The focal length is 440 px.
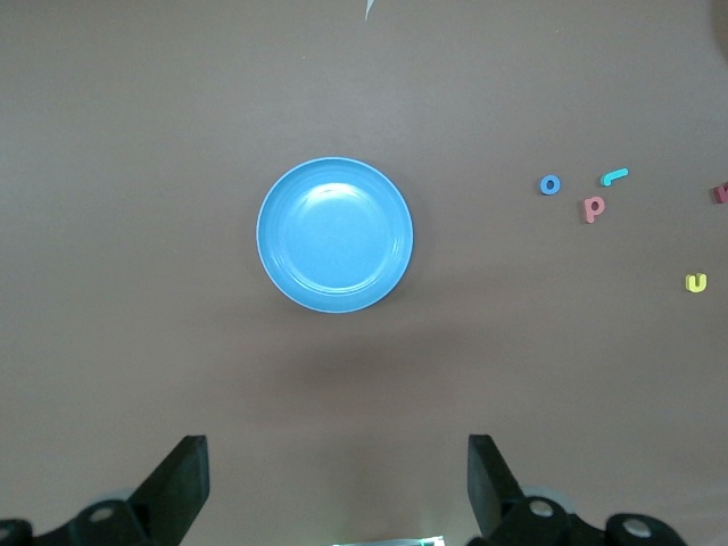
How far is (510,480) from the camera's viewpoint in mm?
118

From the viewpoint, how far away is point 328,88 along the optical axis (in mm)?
543

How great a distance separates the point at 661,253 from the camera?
1.923 feet

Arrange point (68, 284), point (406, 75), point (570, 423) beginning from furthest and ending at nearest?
point (570, 423) > point (68, 284) > point (406, 75)

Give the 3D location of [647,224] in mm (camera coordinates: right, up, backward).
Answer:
(371, 71, -579)

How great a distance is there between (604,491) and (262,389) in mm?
529

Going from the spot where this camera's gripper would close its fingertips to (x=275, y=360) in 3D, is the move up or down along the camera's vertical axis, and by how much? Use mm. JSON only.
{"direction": "down", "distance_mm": 51}

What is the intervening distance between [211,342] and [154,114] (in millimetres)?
304

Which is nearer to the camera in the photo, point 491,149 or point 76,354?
point 491,149

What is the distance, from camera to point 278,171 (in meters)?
0.562

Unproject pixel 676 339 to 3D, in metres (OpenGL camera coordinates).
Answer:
(0.431, -0.086, -0.609)

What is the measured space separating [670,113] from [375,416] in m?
0.555

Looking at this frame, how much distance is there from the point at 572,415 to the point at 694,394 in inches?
6.92

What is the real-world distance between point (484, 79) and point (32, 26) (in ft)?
1.805

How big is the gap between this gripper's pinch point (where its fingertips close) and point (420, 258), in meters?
0.437

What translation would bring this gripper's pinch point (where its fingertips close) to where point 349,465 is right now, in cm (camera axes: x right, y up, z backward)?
(-1.6, -21.2, -47.7)

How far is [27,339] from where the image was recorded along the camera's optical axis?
603 millimetres

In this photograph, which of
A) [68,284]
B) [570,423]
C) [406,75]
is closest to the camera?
[406,75]

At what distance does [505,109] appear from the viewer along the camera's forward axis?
550 mm

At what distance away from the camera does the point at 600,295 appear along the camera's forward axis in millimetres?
596

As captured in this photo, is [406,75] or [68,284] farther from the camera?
[68,284]

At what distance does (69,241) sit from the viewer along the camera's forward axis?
22.73 inches

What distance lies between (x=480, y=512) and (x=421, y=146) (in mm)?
490

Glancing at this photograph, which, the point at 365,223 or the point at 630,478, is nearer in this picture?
the point at 365,223

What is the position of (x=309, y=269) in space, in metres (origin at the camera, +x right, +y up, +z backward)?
(-0.075, 0.012, -0.579)

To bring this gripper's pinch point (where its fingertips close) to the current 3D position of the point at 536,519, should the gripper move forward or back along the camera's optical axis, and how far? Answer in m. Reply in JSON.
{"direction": "back", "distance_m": 0.064}

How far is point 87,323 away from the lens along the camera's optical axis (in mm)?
599
